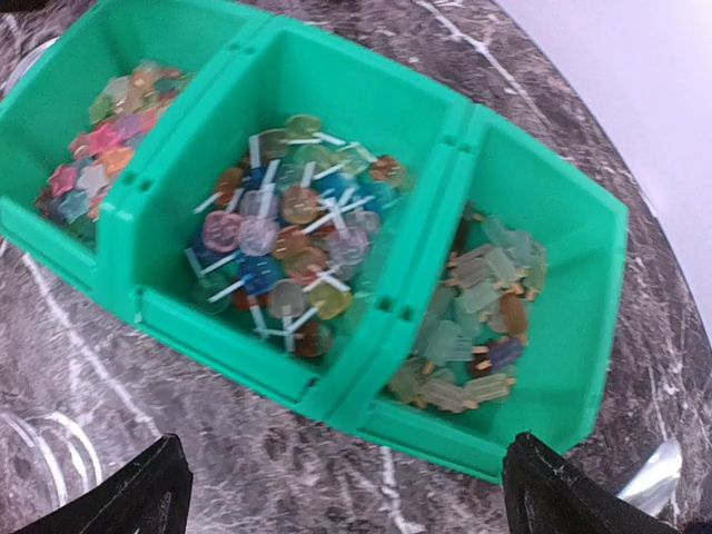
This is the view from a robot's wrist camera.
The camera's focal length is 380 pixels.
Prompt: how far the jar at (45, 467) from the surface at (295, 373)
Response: 0.184 metres

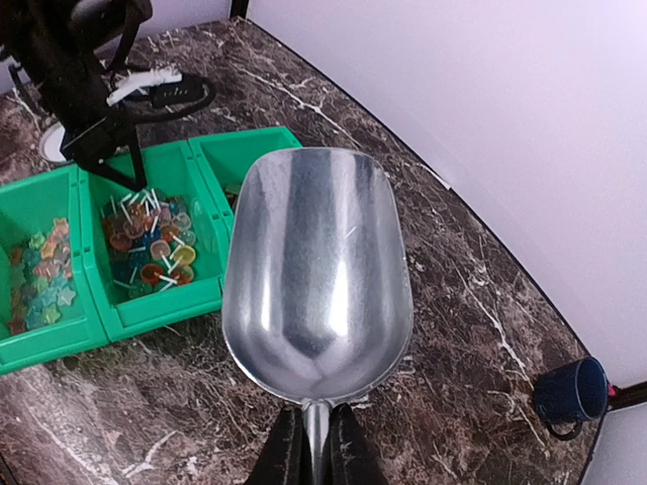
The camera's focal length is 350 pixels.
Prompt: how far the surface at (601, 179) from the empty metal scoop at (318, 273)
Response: 0.488 metres

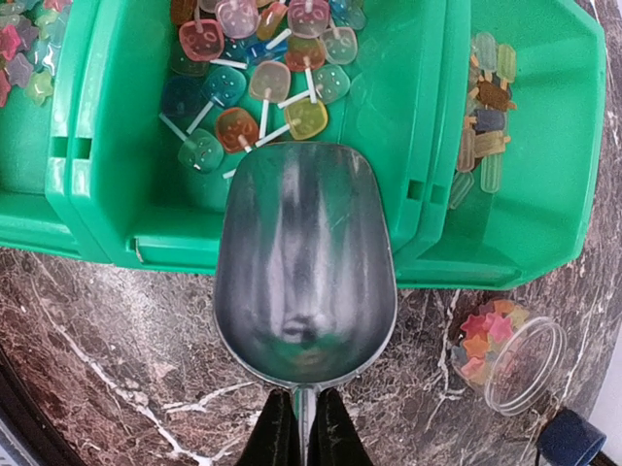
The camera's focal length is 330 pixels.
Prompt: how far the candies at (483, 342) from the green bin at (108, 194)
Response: 0.256 metres

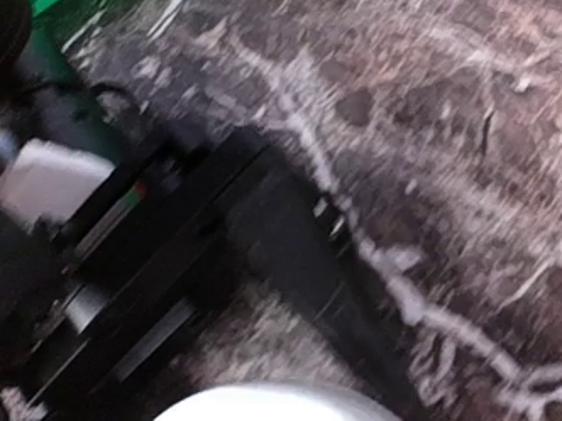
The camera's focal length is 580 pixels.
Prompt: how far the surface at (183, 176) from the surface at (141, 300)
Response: 0.034 metres

